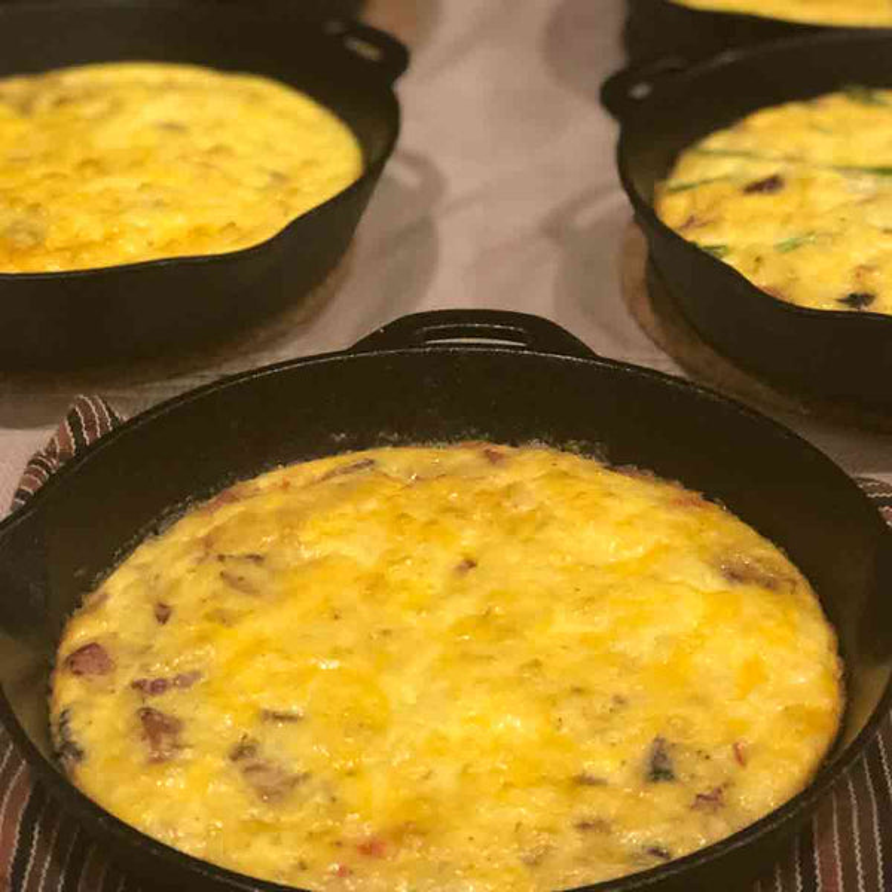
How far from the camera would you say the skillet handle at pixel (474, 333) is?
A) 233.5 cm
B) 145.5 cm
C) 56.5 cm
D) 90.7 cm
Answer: D
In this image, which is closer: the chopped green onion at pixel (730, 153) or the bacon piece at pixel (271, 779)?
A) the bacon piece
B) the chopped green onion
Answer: A
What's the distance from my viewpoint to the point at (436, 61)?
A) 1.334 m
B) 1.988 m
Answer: A
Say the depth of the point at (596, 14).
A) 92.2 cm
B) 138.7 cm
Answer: B
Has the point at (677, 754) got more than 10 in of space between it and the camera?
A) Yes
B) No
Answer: A
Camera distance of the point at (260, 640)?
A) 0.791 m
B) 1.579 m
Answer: A
